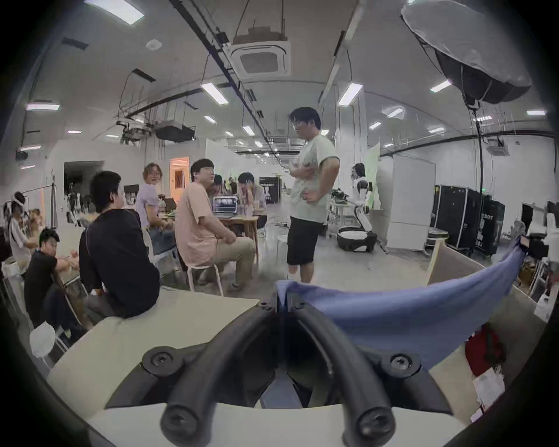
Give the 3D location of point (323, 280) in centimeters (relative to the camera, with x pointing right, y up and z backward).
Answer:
(53.3, -69.6, -190.5)

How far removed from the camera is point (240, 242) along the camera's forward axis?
1491 millimetres

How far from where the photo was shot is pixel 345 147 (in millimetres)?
4898

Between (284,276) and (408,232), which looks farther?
(408,232)

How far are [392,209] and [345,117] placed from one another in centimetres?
406.6

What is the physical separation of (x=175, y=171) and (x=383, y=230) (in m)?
7.46

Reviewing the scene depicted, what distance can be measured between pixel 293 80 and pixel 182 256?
6170 mm

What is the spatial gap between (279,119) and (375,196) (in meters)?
5.86

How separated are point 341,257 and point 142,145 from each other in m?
7.90

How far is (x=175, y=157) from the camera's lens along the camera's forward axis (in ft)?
19.13

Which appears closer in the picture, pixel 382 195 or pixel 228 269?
pixel 228 269

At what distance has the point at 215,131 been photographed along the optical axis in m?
6.35

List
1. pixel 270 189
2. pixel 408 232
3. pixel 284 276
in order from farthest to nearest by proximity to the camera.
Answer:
pixel 270 189
pixel 408 232
pixel 284 276

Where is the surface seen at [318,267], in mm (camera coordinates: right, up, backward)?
(546, -614, -2227)

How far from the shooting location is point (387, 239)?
2.64 m

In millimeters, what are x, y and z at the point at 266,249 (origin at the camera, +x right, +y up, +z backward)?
(-229, -434, -2752)

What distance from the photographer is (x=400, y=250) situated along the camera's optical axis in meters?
2.69

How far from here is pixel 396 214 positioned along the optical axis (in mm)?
2509

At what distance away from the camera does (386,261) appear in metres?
2.32

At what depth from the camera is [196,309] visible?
0.73 metres

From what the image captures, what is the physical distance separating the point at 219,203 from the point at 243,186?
0.54 m

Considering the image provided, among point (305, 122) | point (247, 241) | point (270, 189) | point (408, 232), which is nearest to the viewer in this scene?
point (305, 122)

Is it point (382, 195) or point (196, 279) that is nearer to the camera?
point (196, 279)
